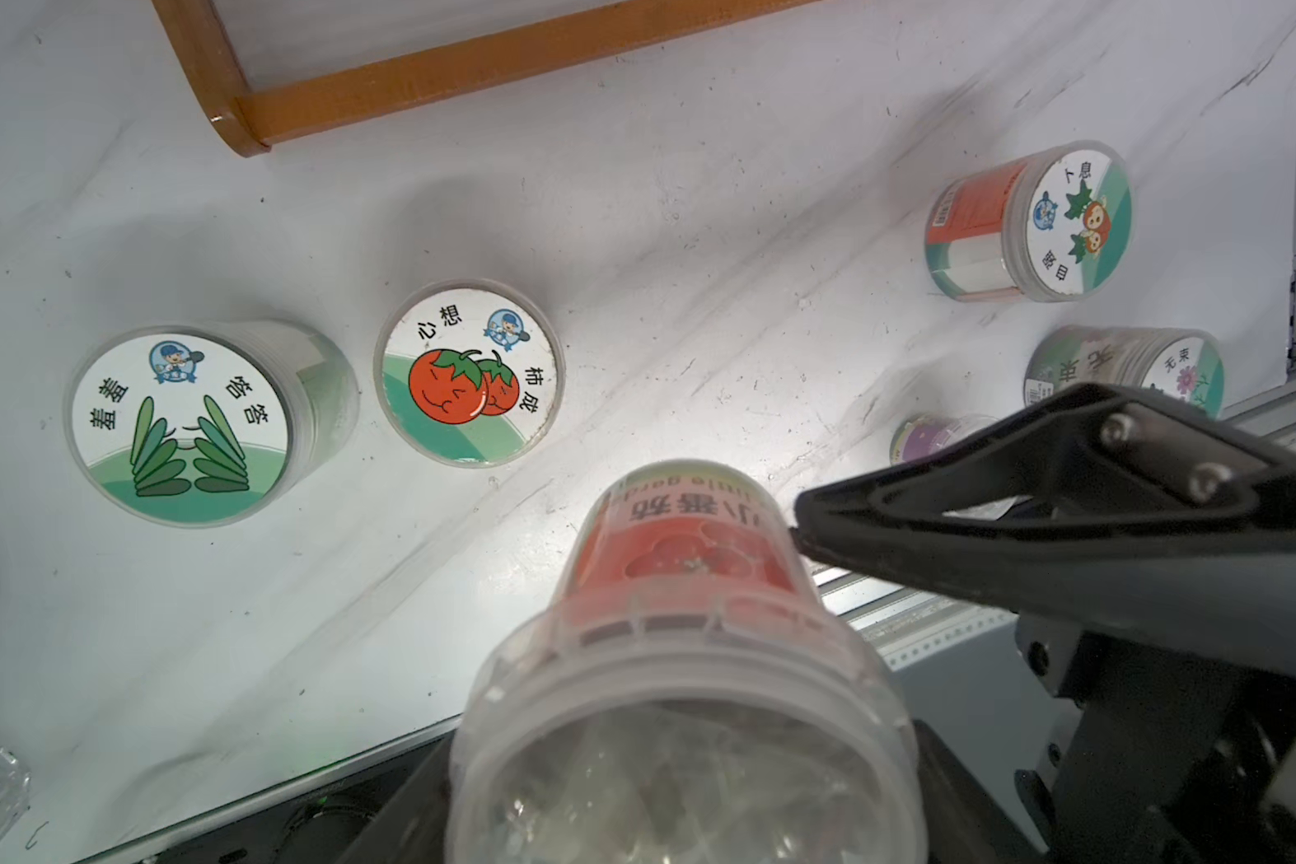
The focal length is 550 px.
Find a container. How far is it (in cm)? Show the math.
Pixel: (1027, 228)
Edges: (1011, 162), (1050, 301)
Size in pixels = √((1050 - 1011)² + (301 - 162)²) = 144 px
Real size ≈ 8.2 cm
Depth = focal length × real size / size in pixels = 550 × 8.2 / 144 = 31.3 cm
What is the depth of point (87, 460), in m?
0.225
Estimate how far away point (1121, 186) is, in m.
0.321
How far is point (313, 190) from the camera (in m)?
0.295
